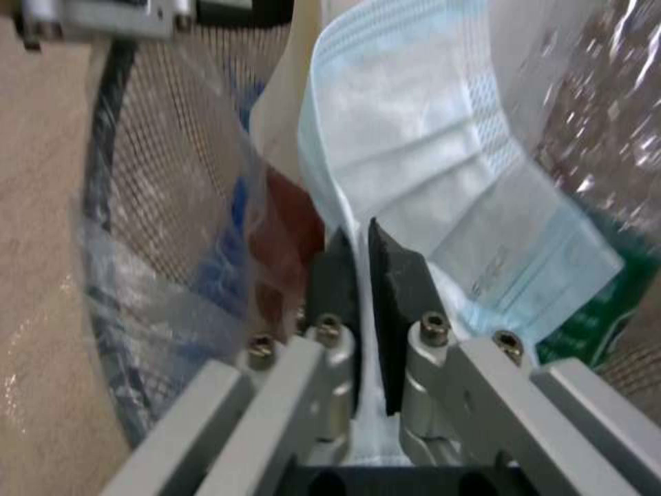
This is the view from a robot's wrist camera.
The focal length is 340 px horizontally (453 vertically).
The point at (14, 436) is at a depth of 53 centimeters.
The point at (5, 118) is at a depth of 91 centimeters.
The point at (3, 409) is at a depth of 55 centimeters.
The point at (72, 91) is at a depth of 89 centimeters.
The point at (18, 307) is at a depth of 63 centimeters.
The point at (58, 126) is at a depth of 84 centimeters.
